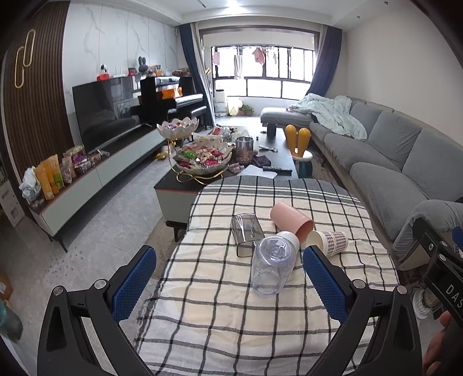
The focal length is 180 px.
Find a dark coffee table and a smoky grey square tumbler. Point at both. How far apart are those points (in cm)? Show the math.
Dark coffee table: pixel (277, 144), depth ≈ 128.0 cm
Smoky grey square tumbler: pixel (247, 234), depth ≈ 37.5 cm
Difference across the image ≈ 57.9 cm
Depth difference = 128.0 − 37.5 = 90.5 cm
Straight-line distance = √(difference across the image² + depth difference²) = √(57.9² + 90.5²) = 107.4 cm
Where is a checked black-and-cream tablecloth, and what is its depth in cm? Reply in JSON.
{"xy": [231, 318], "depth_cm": 27.2}
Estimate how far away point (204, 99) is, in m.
3.071
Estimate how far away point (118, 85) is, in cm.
147.0
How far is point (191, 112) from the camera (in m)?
2.525
